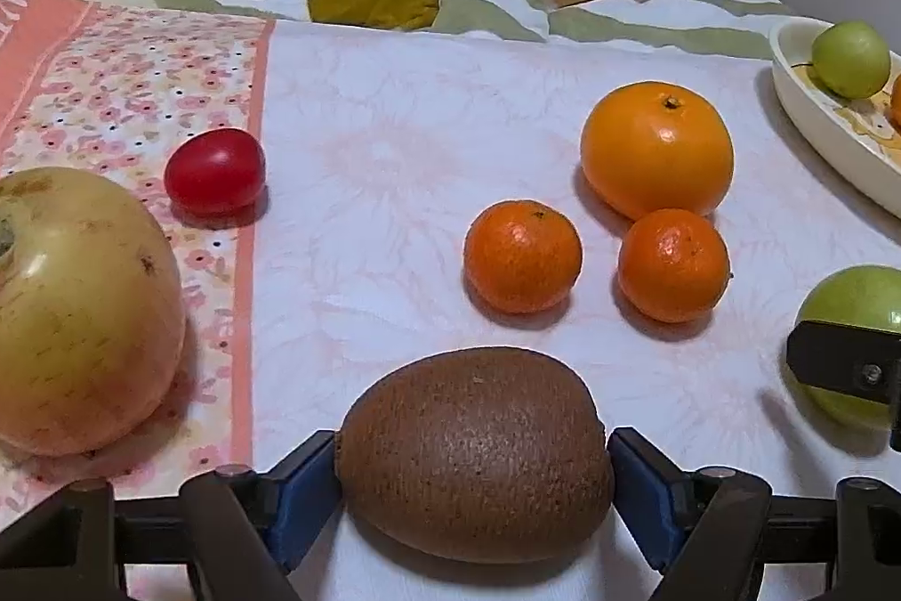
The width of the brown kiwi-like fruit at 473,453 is 5.8 centimetres.
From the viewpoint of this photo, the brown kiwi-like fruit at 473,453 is 13.0 centimetres away.
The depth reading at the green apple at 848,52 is 34.3 centimetres.
